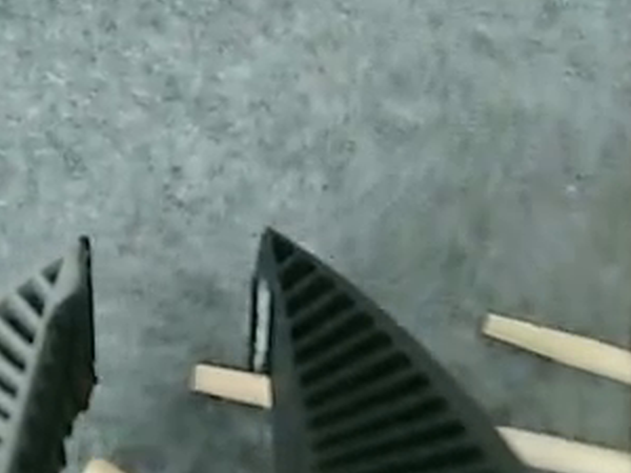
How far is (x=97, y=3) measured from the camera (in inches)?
6.97

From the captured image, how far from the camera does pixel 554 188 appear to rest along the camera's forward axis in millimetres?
187

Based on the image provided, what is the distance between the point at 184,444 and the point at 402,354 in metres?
0.07

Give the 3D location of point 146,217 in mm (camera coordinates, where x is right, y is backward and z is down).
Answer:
(-31, -170, -3)

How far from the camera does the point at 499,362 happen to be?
0.18 m

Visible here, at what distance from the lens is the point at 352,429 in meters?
0.10

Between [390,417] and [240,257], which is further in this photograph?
[240,257]

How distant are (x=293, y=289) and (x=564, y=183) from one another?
0.08 meters

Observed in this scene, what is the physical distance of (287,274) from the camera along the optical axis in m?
0.12

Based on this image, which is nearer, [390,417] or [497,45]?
[390,417]

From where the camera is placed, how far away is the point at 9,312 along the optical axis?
114 millimetres

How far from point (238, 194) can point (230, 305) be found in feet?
0.07

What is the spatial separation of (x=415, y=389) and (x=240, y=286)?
7.1 cm

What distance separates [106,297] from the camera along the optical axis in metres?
0.17

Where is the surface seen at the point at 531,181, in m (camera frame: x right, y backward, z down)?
(0.040, -0.185, -0.011)

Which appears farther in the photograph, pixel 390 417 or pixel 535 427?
pixel 535 427

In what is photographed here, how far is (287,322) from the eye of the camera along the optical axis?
0.383ft

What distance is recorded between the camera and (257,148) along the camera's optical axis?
0.18m

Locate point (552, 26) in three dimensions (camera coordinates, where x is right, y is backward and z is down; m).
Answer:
(0.048, -0.199, -0.043)
